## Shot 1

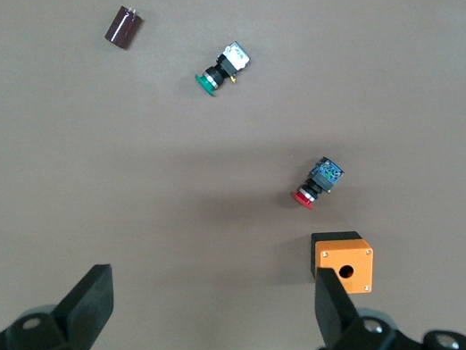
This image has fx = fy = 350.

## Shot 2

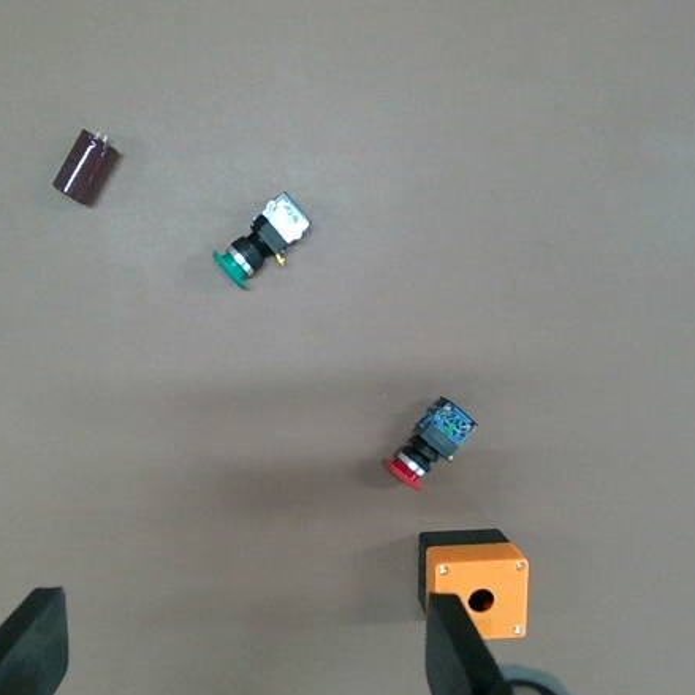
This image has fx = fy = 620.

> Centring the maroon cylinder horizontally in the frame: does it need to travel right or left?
right
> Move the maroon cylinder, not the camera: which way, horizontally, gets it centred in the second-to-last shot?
right
